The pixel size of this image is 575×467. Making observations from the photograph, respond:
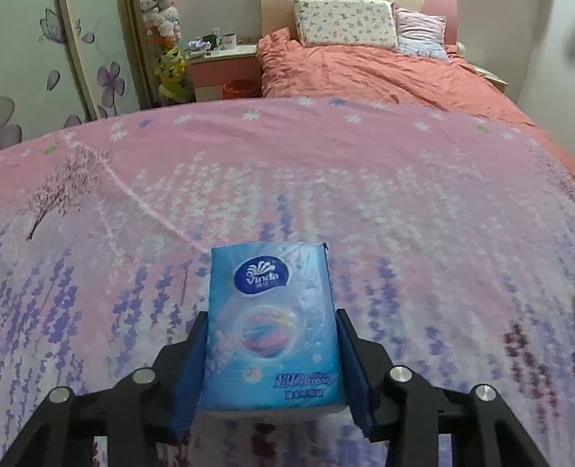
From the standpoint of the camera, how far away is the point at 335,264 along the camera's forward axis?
0.166 metres

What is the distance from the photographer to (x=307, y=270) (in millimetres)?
114

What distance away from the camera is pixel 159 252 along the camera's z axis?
170mm

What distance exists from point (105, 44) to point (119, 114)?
0.450 metres

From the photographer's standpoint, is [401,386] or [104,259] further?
[104,259]

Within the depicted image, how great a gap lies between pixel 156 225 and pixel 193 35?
6.583ft

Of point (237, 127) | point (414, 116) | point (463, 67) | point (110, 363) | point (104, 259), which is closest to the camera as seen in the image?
point (110, 363)

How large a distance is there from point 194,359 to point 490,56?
296.7 centimetres

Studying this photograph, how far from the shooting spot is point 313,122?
0.285 metres

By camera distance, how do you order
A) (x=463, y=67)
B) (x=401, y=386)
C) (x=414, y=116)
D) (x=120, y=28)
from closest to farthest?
(x=401, y=386) < (x=414, y=116) < (x=120, y=28) < (x=463, y=67)

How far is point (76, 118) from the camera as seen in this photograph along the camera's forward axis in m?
1.045

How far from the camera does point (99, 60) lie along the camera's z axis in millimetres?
1130

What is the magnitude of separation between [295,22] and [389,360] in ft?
6.378

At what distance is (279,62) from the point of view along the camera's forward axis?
1.250m

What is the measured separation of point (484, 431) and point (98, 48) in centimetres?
176.9

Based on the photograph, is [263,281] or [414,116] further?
[414,116]

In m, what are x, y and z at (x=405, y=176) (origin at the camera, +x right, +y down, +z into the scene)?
(0.096, -0.047, 0.227)

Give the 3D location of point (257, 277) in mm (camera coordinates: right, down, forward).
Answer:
(-11, 16, 111)

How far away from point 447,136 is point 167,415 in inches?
13.57

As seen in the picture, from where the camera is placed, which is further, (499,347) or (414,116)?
(414,116)

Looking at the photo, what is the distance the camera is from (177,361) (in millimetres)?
77

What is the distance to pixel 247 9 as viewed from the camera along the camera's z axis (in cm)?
153.7

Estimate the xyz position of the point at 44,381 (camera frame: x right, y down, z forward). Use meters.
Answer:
(-0.130, 0.078, 0.106)
